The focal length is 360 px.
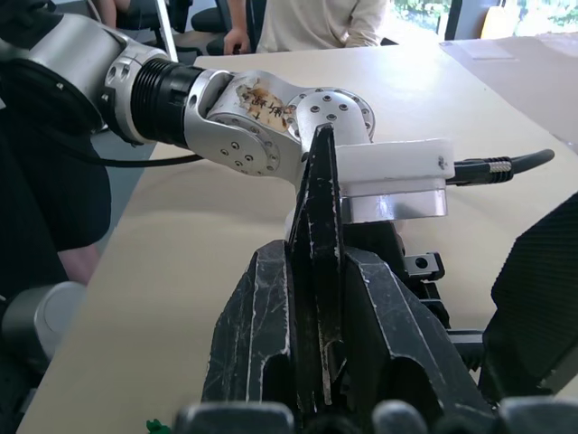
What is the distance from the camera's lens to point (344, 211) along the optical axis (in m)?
0.118

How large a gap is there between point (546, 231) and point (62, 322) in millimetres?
398

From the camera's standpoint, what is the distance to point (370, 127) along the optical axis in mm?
229

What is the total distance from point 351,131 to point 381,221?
97 millimetres

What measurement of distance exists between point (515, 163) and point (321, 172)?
115 mm

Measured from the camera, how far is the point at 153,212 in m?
0.285

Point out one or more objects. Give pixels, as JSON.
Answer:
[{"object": "person", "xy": [315, 23]}]

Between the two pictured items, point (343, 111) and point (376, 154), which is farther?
point (343, 111)

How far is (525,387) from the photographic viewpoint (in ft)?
0.302

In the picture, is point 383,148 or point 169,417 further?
point 169,417

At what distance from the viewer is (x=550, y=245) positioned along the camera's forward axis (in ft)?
0.273

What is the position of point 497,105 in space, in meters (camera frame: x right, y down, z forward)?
(0.234, -0.121, 0.390)

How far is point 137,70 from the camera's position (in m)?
0.224

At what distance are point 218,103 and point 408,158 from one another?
14.4 centimetres

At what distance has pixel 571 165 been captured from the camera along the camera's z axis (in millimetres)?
290

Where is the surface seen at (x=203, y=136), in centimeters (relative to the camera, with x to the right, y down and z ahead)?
(-5.5, -4.9, 22.4)

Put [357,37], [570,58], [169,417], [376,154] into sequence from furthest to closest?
[357,37]
[570,58]
[169,417]
[376,154]

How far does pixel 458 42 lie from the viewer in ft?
1.910
